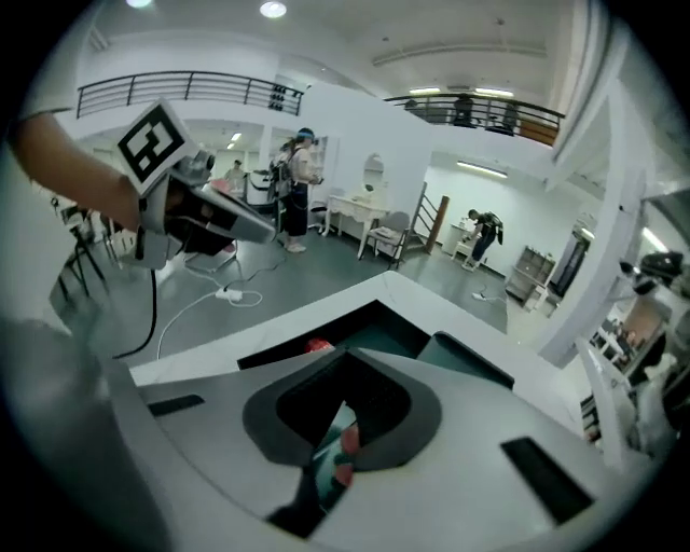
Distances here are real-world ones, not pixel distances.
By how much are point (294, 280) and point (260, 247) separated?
925mm

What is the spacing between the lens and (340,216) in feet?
9.844

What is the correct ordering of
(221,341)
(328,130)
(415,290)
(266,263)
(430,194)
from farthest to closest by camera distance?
1. (430,194)
2. (328,130)
3. (266,263)
4. (415,290)
5. (221,341)

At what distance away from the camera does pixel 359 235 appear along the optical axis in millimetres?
2844

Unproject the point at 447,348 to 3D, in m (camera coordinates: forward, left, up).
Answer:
(0.195, -0.141, -0.111)

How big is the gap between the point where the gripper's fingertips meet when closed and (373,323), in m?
0.217

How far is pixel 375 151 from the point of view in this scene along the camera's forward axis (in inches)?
87.98

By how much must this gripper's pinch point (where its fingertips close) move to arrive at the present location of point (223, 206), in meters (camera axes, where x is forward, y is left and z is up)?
(0.019, 0.110, 0.113)

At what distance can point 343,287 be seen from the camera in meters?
1.746

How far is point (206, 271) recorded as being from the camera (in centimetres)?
140.5

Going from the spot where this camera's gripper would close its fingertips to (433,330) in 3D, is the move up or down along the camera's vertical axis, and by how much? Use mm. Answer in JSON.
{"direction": "down", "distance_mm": 79}

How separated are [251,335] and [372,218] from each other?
217.5cm

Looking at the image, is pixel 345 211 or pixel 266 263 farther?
pixel 345 211

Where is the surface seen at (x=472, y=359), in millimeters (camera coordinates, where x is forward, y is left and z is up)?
(173, -170, -122)

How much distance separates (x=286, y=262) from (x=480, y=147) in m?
4.145

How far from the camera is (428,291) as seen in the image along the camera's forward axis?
459 mm

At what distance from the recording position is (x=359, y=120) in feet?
7.427

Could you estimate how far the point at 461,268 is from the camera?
3.065 m

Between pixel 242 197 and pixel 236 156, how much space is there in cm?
135.8

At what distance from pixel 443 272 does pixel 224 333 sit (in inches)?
123.45

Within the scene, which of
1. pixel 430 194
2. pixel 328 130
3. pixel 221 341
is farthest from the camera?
pixel 430 194

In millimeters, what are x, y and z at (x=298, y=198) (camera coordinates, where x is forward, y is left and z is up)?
(1881, 619, 883)

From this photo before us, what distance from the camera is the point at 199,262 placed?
1492 millimetres

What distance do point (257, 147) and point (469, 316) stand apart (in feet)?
18.399

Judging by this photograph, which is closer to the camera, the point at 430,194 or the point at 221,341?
the point at 221,341

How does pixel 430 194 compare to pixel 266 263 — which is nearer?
pixel 266 263

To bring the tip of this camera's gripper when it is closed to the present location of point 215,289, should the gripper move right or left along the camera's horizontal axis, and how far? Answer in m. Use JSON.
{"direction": "left", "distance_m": 1.211}
